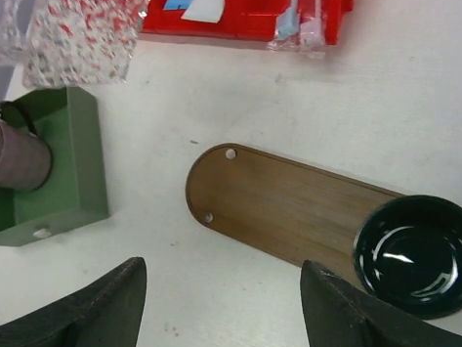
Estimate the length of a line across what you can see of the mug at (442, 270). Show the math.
Physical size ≈ 8.1 cm
Edges: (436, 197), (446, 315)
Size in the image = √((446 − 436)² + (315 − 197)²) = 118 px
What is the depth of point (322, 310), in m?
0.115
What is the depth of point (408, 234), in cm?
33.7
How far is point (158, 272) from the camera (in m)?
0.481
